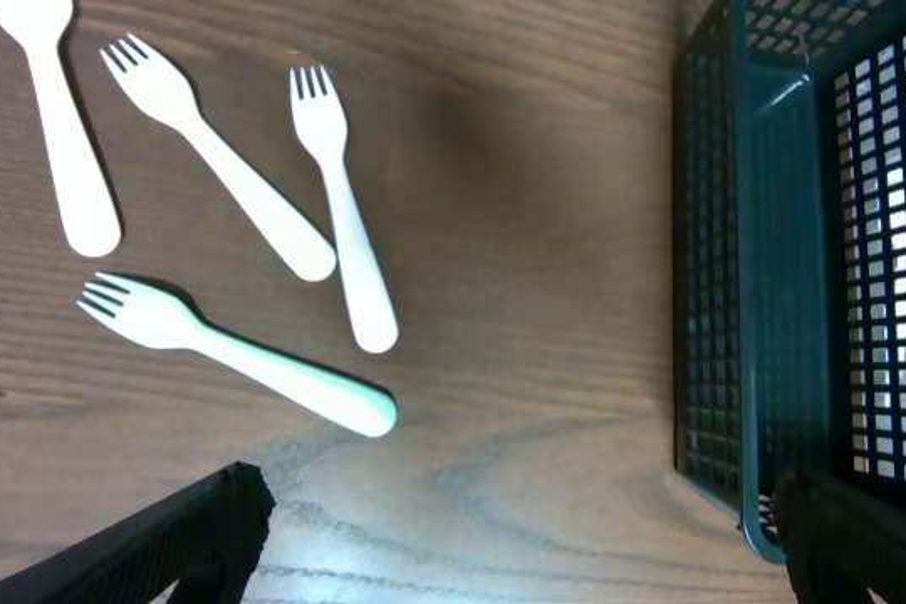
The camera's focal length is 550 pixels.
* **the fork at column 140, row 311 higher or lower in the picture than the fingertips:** higher
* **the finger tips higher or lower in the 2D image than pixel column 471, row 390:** lower
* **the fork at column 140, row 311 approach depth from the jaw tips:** 15.5 centimetres
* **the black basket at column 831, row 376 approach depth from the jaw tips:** 20.3 centimetres
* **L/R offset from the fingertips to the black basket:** 19.0 centimetres to the right
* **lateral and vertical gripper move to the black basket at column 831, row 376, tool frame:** 19.0 centimetres to the right and 11.0 centimetres down
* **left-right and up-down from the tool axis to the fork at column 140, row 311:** 17.6 centimetres to the left and 4.3 centimetres down
